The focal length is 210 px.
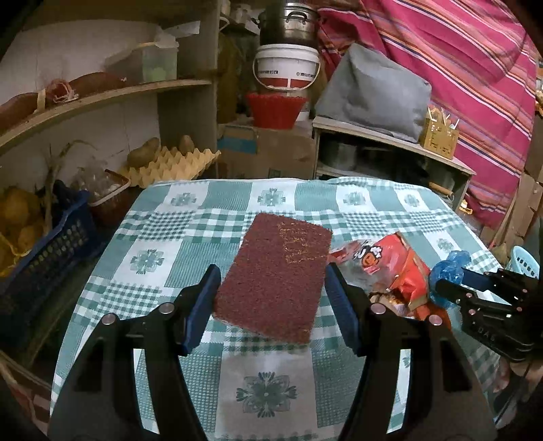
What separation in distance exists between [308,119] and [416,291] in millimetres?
874

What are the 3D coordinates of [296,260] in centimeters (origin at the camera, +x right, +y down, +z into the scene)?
(1.5, 2.6, 12.1)

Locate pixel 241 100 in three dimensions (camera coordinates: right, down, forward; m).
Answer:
(-0.145, -0.557, 0.897)

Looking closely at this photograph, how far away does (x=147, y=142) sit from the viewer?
0.625 m

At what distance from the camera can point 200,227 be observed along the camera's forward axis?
29.5 centimetres

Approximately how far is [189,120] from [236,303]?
742 mm

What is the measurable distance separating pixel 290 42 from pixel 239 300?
0.966 meters

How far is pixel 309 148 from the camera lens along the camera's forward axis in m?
0.641

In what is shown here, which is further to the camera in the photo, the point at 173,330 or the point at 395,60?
the point at 395,60

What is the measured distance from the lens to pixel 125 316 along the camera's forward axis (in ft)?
0.538

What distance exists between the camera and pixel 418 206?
1.259ft

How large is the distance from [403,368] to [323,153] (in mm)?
860

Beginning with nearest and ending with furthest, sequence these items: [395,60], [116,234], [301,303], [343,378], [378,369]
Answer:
[378,369]
[301,303]
[343,378]
[116,234]
[395,60]

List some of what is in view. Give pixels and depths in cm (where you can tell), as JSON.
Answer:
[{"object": "egg tray", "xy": [170, 163], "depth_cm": 61.1}, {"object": "blue bag", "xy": [452, 266]}, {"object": "white bucket", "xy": [286, 68], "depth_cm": 73.5}, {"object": "checked tablecloth", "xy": [189, 238], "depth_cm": 27.4}]

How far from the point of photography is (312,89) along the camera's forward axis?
843 millimetres

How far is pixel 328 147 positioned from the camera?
847mm

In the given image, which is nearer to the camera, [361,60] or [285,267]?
[285,267]

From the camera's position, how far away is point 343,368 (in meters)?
0.143
